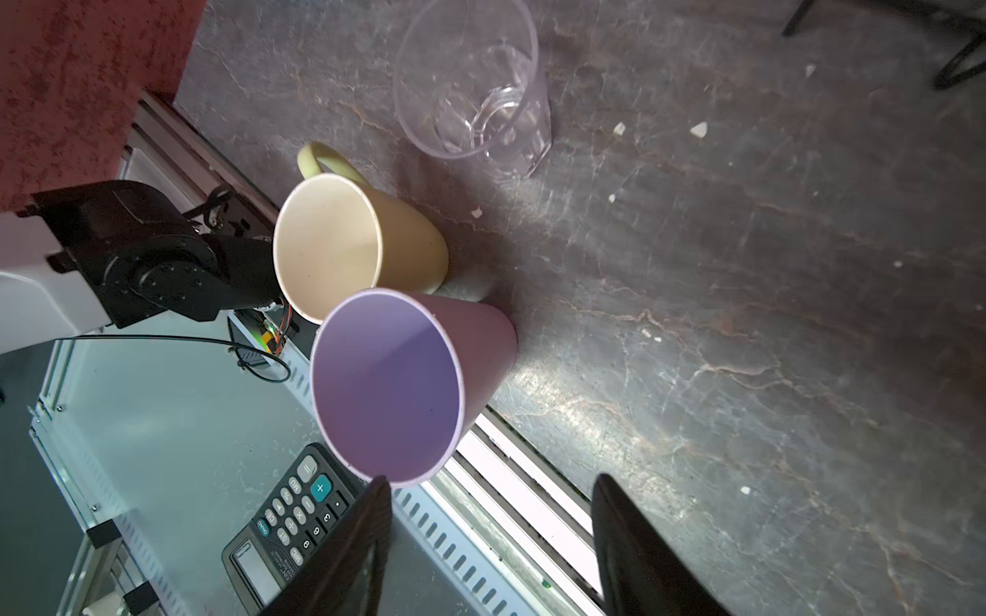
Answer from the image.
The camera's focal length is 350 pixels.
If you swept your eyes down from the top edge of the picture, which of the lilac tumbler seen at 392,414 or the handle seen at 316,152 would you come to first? the handle
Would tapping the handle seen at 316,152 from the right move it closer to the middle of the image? no
